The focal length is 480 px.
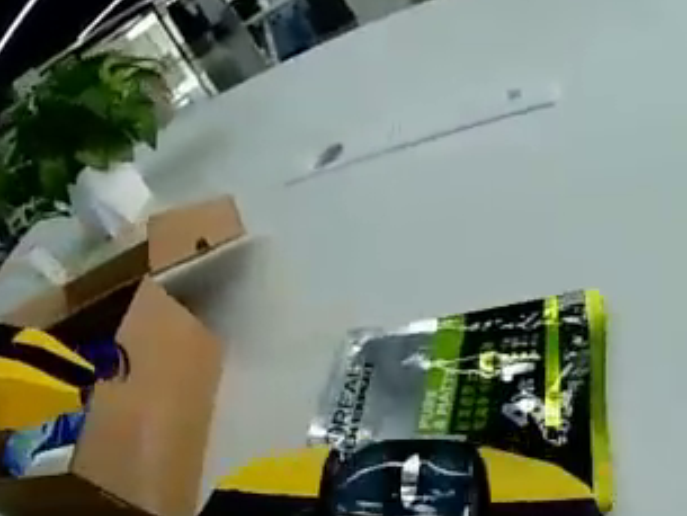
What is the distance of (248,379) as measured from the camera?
328 mm

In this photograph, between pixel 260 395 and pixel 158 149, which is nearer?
pixel 260 395

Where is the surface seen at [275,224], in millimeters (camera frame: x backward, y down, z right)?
(-473, -33, -68)

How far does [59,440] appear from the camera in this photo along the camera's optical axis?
0.298 meters

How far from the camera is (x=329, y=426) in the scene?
0.852 ft

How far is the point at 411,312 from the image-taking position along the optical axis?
293mm

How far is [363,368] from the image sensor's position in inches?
10.96

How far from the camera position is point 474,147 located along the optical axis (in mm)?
389

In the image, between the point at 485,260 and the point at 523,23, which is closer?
the point at 485,260

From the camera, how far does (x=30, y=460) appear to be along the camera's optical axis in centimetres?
35.2

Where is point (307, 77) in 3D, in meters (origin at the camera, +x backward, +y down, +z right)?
(-0.859, -0.340, -0.074)

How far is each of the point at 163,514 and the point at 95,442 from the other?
5.9cm

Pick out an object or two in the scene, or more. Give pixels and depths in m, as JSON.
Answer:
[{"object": "potted plant", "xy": [79, 131], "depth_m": 0.637}, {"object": "box", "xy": [147, 436], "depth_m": 0.257}, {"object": "packet", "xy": [485, 366], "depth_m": 0.233}]

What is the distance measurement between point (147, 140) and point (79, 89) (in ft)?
0.503

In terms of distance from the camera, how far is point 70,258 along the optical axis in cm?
85.2

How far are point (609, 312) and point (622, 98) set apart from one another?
219 millimetres

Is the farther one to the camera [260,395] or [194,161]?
[194,161]

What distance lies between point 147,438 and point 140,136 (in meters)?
0.608
